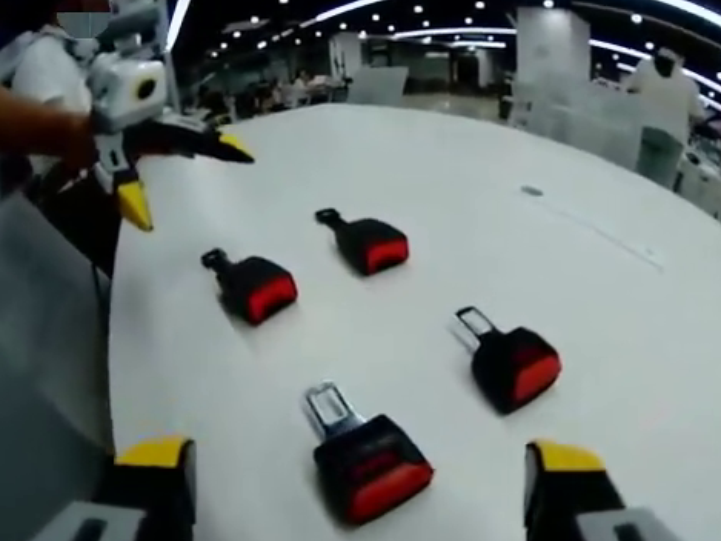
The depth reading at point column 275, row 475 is 5.9 inches.
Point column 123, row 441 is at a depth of 6.3 inches.
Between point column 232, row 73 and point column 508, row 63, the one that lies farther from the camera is point column 232, row 73.
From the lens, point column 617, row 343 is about 8.1 inches away.
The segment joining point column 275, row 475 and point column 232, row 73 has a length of 273.8 inches.
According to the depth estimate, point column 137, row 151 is 10.8 inches from the camera.
